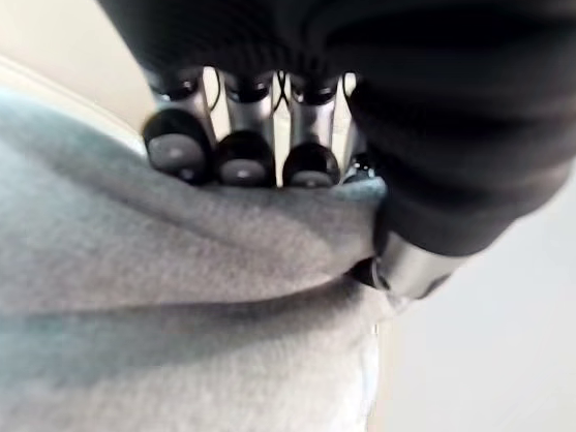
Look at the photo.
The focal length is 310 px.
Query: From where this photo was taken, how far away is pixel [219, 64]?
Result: 7.2 cm.
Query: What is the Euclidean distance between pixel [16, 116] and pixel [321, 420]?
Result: 13.3 cm.
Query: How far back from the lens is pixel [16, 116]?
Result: 9.7 cm.
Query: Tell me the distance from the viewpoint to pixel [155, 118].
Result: 9.6 cm.
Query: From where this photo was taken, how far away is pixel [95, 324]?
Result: 8.8 cm.
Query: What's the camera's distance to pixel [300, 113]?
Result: 10.8 cm.
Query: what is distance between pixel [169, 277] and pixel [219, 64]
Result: 6.2 cm.
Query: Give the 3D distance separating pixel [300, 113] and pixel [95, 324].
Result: 8.9 cm.
